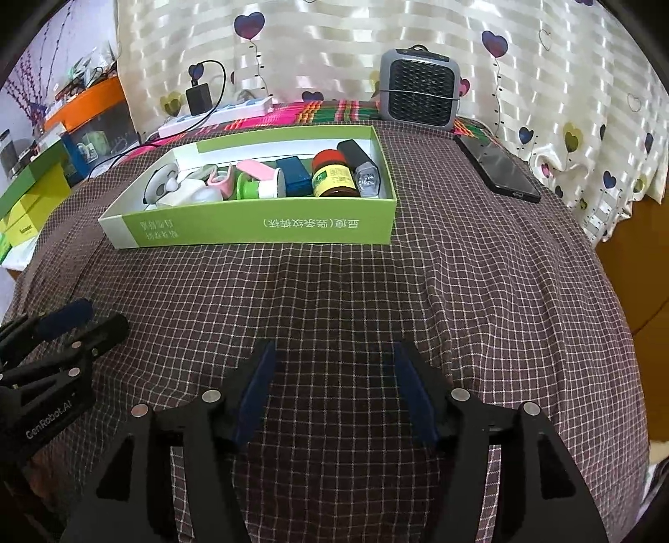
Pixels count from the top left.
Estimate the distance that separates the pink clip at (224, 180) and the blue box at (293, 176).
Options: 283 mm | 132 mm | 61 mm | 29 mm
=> 61 mm
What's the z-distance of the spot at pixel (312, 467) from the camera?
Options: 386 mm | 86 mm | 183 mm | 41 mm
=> 86 mm
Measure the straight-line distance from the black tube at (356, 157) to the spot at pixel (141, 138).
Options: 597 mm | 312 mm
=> 597 mm
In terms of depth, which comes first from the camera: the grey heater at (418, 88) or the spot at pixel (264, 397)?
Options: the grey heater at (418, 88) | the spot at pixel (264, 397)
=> the spot at pixel (264, 397)
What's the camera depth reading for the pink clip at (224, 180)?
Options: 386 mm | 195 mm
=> 195 mm
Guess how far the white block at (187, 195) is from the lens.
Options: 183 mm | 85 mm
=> 183 mm
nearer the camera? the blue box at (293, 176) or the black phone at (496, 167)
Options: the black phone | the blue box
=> the blue box
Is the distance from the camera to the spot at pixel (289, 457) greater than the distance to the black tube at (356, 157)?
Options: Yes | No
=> No
